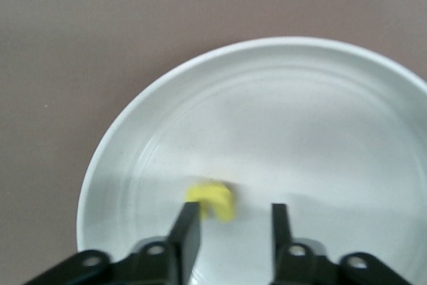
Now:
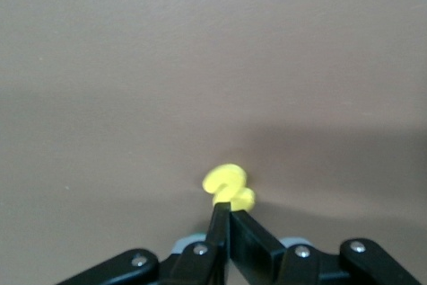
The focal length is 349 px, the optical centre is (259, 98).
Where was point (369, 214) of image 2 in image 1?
[15, 277]
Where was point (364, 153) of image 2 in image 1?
[7, 226]
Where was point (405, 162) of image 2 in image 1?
[44, 236]
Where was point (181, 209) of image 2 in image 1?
out of view
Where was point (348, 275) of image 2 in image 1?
on the gripper
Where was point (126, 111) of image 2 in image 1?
out of view
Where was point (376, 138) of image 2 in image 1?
[16, 215]
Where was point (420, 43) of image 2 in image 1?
[49, 137]
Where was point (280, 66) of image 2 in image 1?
out of view
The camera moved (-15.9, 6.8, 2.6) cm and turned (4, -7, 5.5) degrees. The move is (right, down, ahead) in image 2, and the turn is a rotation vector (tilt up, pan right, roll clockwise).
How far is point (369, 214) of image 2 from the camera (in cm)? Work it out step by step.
In image 1: (15, 277)
Lens distortion: small
Corrected for the turn = (15, 277) rotated by (-4, 7, -5.5) degrees = (84, 315)
Parallax in x = 84 − 369 = -285 px
Pixels from centre = 84 − 259 = -175 px
Depth = (focal length × move right − pixels from centre × move ahead) / parallax = (349 × (-15.9) − (-175) × 2.6) / (-285) = (-5549.1 − (-455)) / (-285) = -5094.1 / (-285) = 17.9 cm
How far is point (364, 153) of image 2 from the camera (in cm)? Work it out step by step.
In image 1: (7, 226)
Lens distortion: small
Corrected for the turn = (7, 226) rotated by (-4, 7, -5.5) degrees = (74, 264)
Parallax in x = 74 − 364 = -290 px
Pixels from centre = 74 − 259 = -185 px
Depth = (focal length × move right − pixels from centre × move ahead) / parallax = (349 × (-15.9) − (-185) × 2.6) / (-290) = (-5549.1 − (-481)) / (-290) = -5068.1 / (-290) = 17.5 cm
